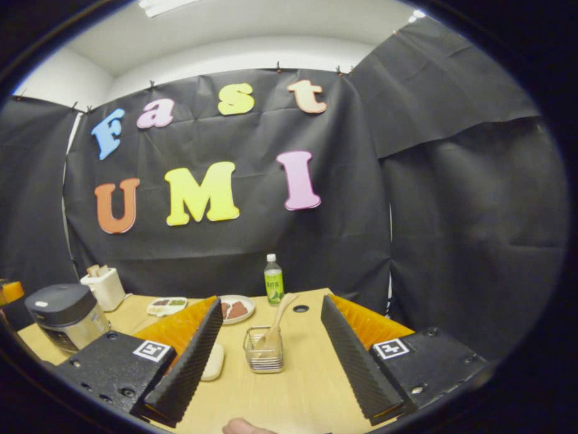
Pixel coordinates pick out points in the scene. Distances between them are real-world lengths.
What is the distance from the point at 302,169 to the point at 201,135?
0.545 meters

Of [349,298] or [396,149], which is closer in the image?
[396,149]

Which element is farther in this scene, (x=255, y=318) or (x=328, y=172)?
(x=328, y=172)

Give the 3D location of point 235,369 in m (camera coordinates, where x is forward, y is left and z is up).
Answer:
(0.311, 0.104, -0.381)

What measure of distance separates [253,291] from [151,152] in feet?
3.136

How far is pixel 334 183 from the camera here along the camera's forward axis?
95.0 cm

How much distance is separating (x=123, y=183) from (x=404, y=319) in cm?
168.9

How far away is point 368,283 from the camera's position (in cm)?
96.6

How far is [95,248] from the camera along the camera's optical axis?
0.705 metres

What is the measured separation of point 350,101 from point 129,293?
1.728 meters

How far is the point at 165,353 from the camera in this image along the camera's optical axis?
0.176 ft

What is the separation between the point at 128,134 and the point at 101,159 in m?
0.234

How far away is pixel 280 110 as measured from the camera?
93.4cm

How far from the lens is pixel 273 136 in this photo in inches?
36.42

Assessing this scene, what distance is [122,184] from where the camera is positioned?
2.547 ft

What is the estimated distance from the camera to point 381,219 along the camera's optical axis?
94.2cm

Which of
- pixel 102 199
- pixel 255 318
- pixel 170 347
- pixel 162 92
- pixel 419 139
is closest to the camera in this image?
pixel 170 347

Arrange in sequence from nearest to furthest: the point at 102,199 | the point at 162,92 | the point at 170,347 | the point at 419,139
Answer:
the point at 170,347 < the point at 419,139 < the point at 102,199 < the point at 162,92

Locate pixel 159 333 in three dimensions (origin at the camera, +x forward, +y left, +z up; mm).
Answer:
(75, 67, -72)

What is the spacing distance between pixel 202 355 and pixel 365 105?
1.268 metres

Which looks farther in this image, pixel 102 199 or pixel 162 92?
pixel 162 92

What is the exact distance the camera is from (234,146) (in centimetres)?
91.4

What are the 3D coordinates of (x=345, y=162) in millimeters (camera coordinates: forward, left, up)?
(949, -285, 305)
